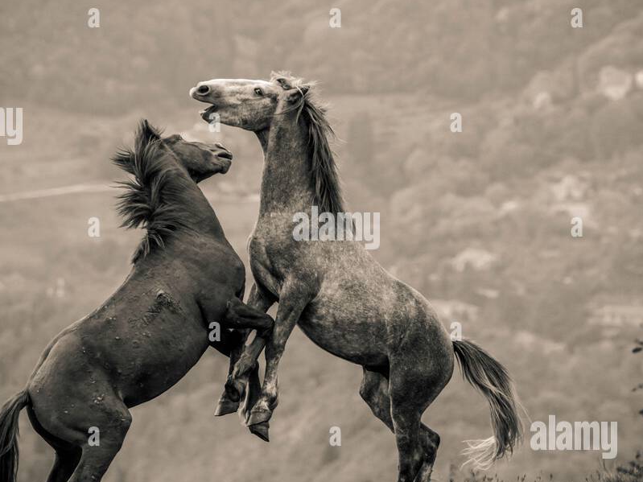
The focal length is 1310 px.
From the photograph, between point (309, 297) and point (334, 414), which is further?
point (334, 414)

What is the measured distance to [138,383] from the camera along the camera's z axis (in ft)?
38.7

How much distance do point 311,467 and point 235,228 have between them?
2014cm

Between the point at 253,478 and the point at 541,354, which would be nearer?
the point at 253,478

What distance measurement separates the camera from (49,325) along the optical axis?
7823 cm

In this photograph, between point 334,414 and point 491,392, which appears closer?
point 491,392

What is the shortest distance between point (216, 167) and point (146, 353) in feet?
7.41

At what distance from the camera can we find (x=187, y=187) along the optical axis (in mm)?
12543

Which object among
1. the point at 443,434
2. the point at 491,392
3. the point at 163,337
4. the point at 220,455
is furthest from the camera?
the point at 220,455

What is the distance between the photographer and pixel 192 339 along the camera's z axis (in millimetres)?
11929

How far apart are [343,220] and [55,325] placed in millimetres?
67551

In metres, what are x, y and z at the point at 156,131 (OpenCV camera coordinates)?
(-1.63, -1.08, 12.92)

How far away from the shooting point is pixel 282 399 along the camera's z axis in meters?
67.5

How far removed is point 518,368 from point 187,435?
750 inches

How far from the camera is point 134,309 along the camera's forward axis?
1182cm

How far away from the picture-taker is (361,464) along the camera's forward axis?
54817mm

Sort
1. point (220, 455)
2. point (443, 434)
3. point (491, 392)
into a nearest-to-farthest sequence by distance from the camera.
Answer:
point (491, 392)
point (443, 434)
point (220, 455)

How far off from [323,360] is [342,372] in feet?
7.02

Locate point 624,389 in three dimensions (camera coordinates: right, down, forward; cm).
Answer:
(1626, 798, 6974)

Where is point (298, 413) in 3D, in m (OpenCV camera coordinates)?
(-1.18, 8.72, 66.05)

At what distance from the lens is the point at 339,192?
12.7 metres

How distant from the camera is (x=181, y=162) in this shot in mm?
12822

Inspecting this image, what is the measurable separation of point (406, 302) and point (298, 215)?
4.52 feet
